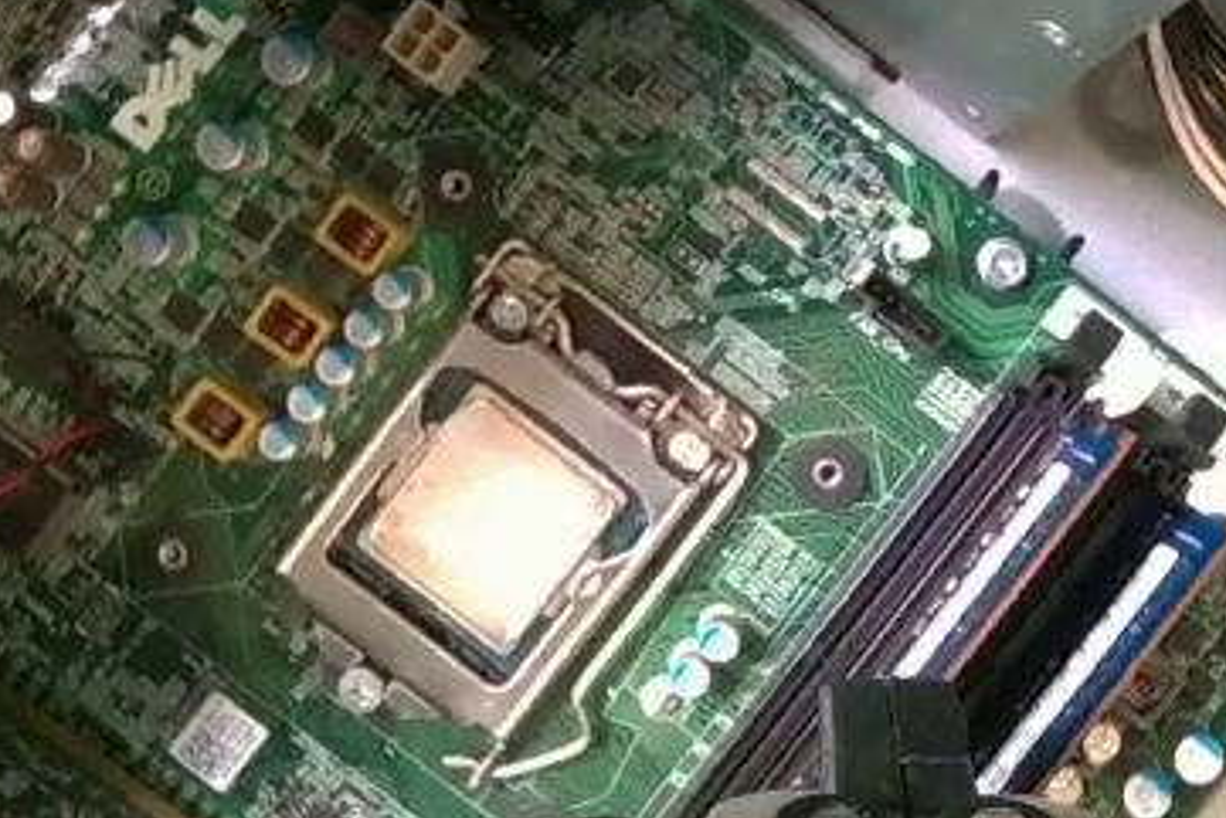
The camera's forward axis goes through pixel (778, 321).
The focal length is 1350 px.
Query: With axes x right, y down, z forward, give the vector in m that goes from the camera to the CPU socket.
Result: (-0.035, 0.023, 0.210)
